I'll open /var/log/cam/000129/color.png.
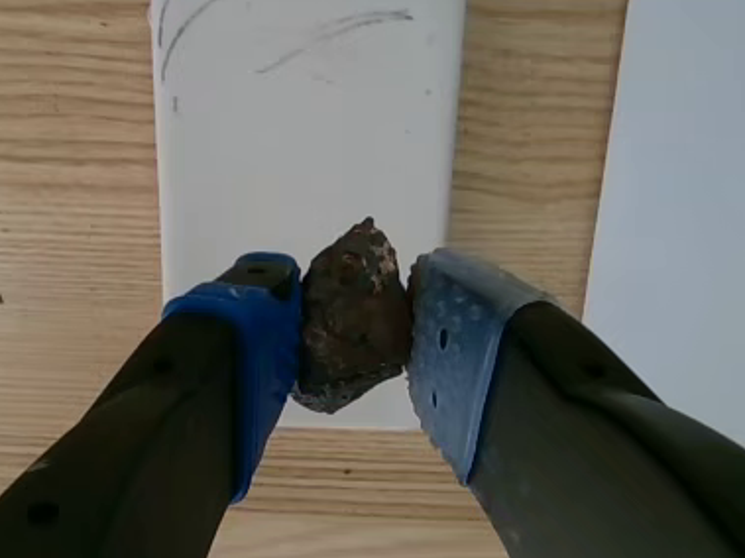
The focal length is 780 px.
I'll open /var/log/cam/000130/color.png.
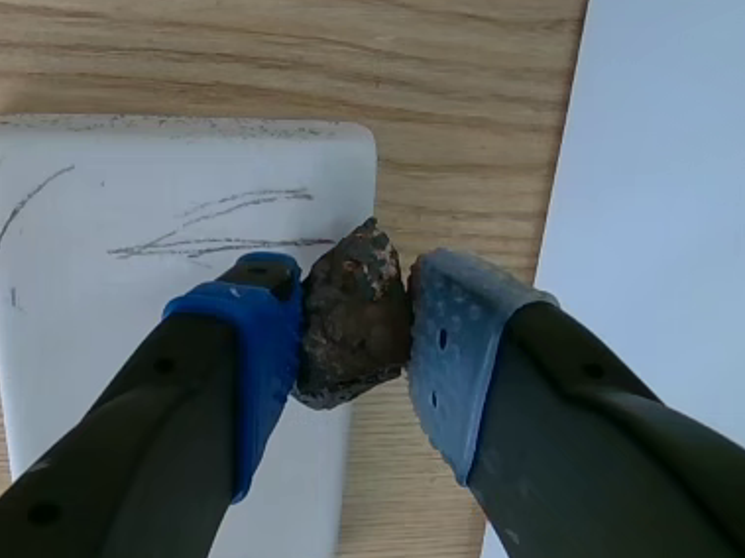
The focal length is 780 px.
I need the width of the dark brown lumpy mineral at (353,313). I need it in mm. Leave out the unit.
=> 19
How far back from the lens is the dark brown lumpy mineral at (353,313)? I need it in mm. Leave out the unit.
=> 134
